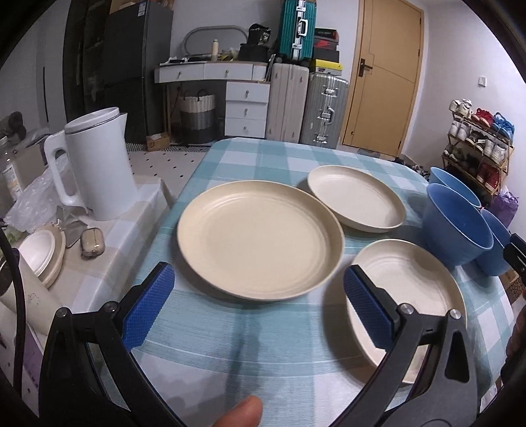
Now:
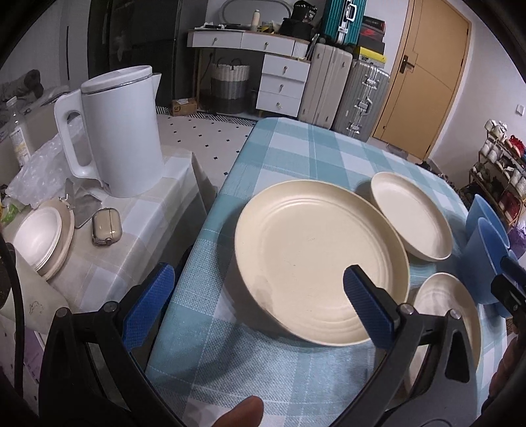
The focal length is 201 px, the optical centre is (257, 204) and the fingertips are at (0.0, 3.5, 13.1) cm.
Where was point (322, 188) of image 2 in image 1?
[258, 185]
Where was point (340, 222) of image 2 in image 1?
[276, 210]
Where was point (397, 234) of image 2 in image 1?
[333, 212]
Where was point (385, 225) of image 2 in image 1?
[320, 206]
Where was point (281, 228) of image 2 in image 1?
[221, 220]
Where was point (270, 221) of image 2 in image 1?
[210, 217]
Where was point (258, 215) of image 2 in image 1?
[198, 213]
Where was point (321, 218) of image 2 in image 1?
[258, 209]
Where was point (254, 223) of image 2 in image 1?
[197, 218]
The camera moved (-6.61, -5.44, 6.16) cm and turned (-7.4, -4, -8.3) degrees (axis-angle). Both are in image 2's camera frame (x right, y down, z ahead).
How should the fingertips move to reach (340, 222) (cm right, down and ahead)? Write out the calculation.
Match in image 1: (276, 210)
Lens distortion: too large to triangulate
Estimated depth: about 28.1 cm
Right of the camera: about 12.4 cm
Down from the camera: about 2.6 cm
From the fingertips = (right, down, depth) - fingertips = (12.4, 2.6, 28.1) - (0.0, 3.5, 13.1) = (12.4, -0.9, 15.0) cm
Between the fingers? no
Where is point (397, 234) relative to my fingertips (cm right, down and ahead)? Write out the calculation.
Match in image 1: (333, 212)
Lens distortion: too large to triangulate
Estimated depth: about 25.5 cm
Right of the camera: about 22.0 cm
Down from the camera: about 4.6 cm
From the fingertips = (right, down, depth) - fingertips = (22.0, 4.6, 25.5) - (0.0, 3.5, 13.1) = (22.0, 1.1, 12.4) cm
Between the fingers? no
